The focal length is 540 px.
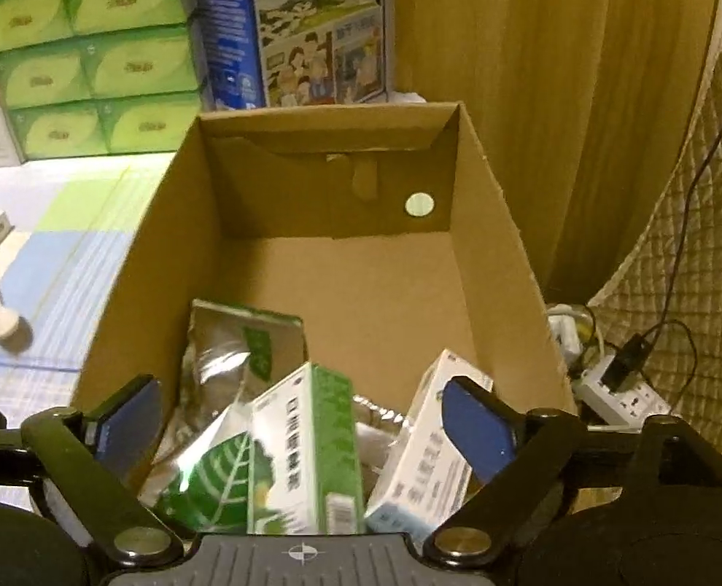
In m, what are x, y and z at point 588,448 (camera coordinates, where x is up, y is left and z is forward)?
(-0.025, -0.037, 0.080)

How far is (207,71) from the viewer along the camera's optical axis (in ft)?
1.781

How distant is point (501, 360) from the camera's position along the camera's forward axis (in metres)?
0.316

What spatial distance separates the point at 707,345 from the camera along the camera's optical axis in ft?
2.027

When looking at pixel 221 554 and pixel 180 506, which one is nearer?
pixel 221 554

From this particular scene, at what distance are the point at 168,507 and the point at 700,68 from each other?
0.873 meters

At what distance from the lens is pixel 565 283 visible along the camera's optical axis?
96.9cm

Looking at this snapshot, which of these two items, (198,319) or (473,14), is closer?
(198,319)

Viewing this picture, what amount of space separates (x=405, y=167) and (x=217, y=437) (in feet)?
0.850

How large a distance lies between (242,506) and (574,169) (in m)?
0.726

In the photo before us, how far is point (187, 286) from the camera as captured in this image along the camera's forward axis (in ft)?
1.221

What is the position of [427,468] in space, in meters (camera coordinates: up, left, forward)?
(-0.087, -0.034, 0.260)

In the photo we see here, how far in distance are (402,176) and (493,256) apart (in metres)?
0.138

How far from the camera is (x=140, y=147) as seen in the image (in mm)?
585

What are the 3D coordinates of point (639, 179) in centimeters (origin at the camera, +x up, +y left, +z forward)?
(17.9, -47.0, 81.7)

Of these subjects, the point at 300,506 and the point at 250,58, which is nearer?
the point at 300,506

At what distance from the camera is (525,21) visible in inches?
24.61

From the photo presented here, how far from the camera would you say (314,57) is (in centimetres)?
56.0

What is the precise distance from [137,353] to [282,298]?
0.535 feet

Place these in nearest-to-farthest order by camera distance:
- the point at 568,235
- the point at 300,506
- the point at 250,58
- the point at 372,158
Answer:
the point at 300,506
the point at 372,158
the point at 250,58
the point at 568,235

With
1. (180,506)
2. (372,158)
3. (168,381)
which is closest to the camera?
(180,506)

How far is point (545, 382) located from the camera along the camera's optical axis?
0.235m

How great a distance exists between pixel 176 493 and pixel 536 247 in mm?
775
